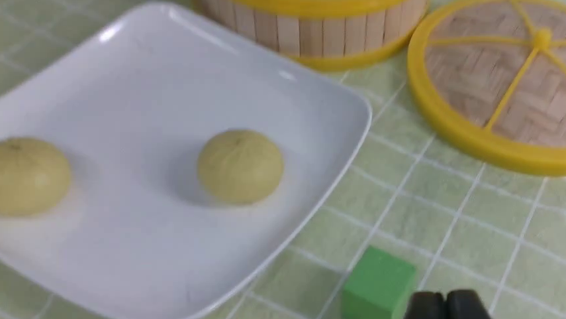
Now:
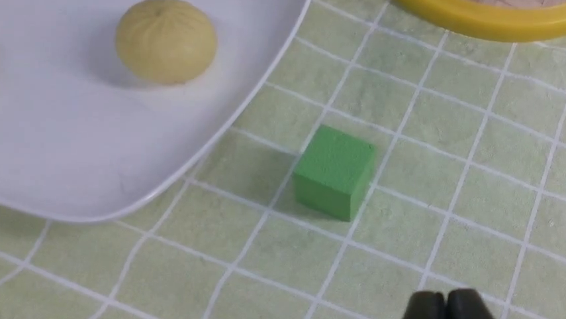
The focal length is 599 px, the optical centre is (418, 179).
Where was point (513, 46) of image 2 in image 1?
[544, 180]
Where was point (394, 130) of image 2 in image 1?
[433, 253]
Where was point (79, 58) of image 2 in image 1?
[162, 179]
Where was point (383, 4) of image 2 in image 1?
[429, 139]
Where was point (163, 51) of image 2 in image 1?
[237, 177]
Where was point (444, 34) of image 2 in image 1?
[482, 167]
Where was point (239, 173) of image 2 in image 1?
[292, 287]
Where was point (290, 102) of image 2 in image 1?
[341, 224]
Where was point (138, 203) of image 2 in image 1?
[202, 312]
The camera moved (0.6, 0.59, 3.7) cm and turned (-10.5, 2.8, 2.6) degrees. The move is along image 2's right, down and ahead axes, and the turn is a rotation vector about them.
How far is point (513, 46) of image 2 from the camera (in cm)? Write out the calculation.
In image 1: (544, 180)
Lens distortion: small
Corrected for the turn = (544, 180) rotated by (10.5, -2.8, -2.6) degrees = (513, 64)
Parallax in y = 64 - 46 = 18 px
Pixels from centre = 64 - 179 = -115 px
Depth = (focal length * move down - pixels from centre * move ahead) / parallax = (599 * 0.59 - (-115) * 3.7) / 18 = (353.41 - (-425.5)) / 18 = 778.91 / 18 = 43.3 cm
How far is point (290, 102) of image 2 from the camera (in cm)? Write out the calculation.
In image 1: (341, 224)
Lens distortion: small
Corrected for the turn = (341, 224) rotated by (10.5, -2.8, -2.6) degrees = (310, 118)
Parallax in x = 310 - 290 = 20 px
Pixels from centre = 310 - 418 = -108 px
Depth = (focal length * move right - pixels from centre * move ahead) / parallax = (599 * 0.6 - (-108) * 3.7) / 20 = (359.4 - (-399.6)) / 20 = 759 / 20 = 38.0 cm
